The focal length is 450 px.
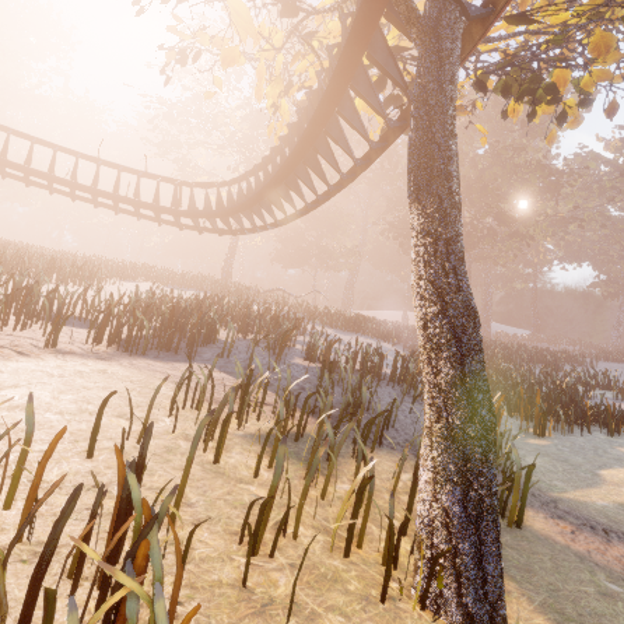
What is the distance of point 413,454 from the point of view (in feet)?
27.8

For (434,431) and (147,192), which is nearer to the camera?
(434,431)

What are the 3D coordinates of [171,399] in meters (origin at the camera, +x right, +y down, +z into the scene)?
(-2.26, 1.36, 7.64)

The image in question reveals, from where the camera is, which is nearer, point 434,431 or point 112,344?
point 434,431

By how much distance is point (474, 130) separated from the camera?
1786 inches

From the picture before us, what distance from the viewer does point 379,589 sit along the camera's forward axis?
455 cm

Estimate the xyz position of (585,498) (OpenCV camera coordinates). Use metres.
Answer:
(4.92, 3.29, 8.26)

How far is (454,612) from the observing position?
13.9 ft

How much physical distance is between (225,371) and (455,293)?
7.50 m

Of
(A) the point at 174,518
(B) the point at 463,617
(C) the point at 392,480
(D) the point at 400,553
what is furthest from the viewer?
(C) the point at 392,480

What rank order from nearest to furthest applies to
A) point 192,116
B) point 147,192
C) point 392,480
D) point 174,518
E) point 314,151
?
point 174,518, point 392,480, point 314,151, point 192,116, point 147,192

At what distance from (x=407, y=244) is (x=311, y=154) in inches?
1516

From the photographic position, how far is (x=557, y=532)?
6.62 metres

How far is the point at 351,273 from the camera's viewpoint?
54038mm

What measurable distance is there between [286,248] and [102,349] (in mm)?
38541

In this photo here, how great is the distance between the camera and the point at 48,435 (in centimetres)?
602

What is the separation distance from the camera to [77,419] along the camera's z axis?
21.9 feet

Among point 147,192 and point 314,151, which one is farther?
point 147,192

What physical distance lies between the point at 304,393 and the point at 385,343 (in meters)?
18.4

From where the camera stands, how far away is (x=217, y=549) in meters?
4.61

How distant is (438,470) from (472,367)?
3.44 feet

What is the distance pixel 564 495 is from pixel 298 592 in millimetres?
6136

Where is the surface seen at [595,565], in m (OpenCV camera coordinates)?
(3.56, 3.13, 5.87)
